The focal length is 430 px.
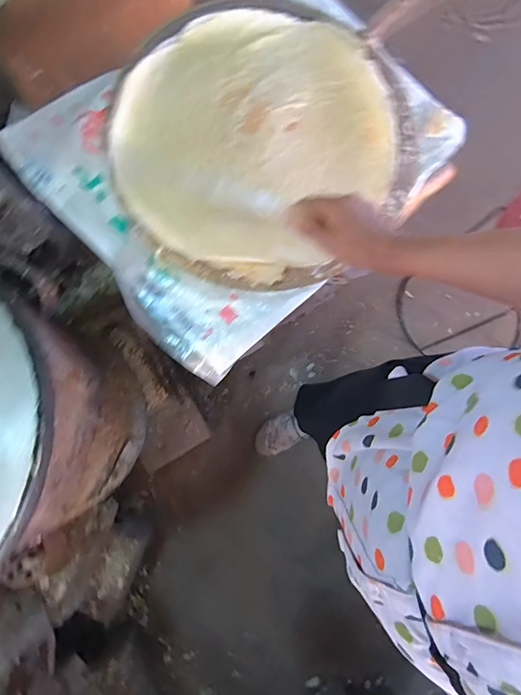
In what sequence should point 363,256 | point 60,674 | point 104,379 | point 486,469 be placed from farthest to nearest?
1. point 60,674
2. point 104,379
3. point 363,256
4. point 486,469

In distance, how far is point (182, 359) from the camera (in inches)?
22.22

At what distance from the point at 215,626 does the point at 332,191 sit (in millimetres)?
1123

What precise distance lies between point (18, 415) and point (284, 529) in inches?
38.28

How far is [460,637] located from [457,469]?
0.312ft

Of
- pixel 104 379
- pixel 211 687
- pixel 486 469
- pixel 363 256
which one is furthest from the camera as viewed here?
pixel 211 687

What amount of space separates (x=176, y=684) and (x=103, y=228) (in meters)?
1.117

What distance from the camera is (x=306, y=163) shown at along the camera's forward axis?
0.580 metres

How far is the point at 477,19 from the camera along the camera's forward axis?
140.7 centimetres

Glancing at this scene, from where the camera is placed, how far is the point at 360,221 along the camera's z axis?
0.455 metres

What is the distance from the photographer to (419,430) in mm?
344

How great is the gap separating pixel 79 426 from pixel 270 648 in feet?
3.099

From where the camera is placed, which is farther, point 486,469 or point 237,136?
point 237,136

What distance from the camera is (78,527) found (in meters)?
0.860

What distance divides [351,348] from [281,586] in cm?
69.3

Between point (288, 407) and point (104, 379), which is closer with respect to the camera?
point (104, 379)

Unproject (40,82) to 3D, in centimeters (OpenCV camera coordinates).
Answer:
(-44.0, -53.0, 85.6)

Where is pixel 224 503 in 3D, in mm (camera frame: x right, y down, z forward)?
(-103, 443, 1219)

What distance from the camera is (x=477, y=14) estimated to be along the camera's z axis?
1.405 metres

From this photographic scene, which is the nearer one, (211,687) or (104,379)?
(104,379)

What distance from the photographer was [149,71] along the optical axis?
1.888 feet

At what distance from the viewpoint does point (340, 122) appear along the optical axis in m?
0.584

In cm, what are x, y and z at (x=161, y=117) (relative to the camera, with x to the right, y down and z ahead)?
(-13.1, -30.7, 57.1)
